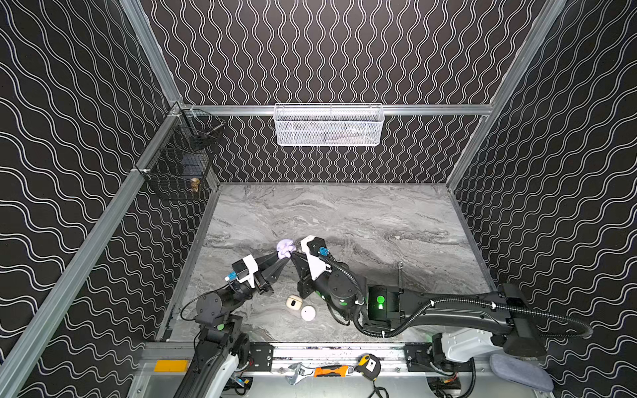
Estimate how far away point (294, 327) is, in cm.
82.3
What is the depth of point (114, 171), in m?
0.66
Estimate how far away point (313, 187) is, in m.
1.23
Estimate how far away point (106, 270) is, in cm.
63.6
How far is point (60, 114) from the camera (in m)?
0.51
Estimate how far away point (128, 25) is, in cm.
71.7
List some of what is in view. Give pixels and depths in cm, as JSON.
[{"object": "yellow black tape measure", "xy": [369, 366], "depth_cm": 72.0}, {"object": "white wire mesh basket", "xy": [333, 124], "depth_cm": 103.9}, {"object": "adjustable wrench orange handle", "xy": [322, 370], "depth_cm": 73.0}, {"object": "black wire basket", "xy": [180, 167], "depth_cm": 97.7}, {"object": "brass fitting in basket", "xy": [194, 181], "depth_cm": 83.3}, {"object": "grey cloth pad", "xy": [521, 371], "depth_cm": 71.6}]
